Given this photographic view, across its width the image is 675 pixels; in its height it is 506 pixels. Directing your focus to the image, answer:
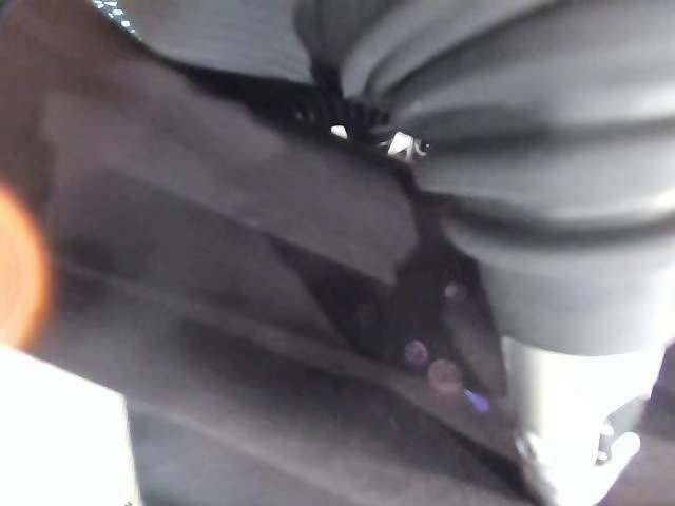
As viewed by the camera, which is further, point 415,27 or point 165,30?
point 165,30

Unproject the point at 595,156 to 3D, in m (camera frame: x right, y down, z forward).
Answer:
(0.042, -0.019, 0.055)

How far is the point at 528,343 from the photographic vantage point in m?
0.08

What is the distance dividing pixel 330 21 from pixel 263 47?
4.2cm

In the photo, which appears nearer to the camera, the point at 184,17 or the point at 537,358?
the point at 537,358

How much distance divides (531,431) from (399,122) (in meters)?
0.10

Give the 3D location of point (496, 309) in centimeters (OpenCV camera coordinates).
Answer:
(4.0, 1.0, 8.6)

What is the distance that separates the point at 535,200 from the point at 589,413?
69 mm

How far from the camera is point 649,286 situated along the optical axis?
0.06m

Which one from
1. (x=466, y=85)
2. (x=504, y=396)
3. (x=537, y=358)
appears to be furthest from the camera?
(x=504, y=396)

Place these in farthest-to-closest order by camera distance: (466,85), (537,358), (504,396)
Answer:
1. (504,396)
2. (537,358)
3. (466,85)

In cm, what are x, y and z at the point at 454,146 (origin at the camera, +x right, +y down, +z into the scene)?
(2.4, -2.8, 7.3)

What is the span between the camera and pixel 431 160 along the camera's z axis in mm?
78

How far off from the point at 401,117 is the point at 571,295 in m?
0.06

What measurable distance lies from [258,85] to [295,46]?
3.6 cm

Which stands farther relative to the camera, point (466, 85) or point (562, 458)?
point (562, 458)

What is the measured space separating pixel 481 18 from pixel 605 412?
0.10m

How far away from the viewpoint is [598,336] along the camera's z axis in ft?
0.24

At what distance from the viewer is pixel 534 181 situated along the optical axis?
0.199 feet

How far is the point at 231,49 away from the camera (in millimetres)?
121

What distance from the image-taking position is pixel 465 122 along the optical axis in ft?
0.22

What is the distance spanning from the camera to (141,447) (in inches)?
4.58

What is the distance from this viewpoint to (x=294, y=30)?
0.10 meters
